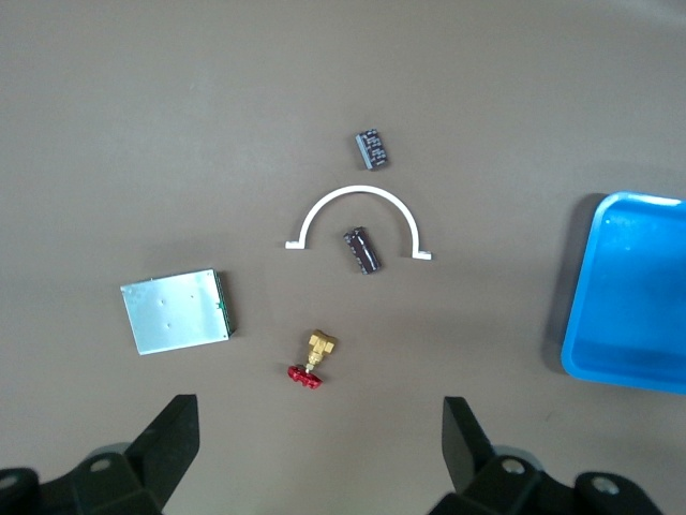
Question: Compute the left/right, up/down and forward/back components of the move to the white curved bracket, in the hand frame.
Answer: right 10.7cm, up 3.7cm, forward 40.4cm

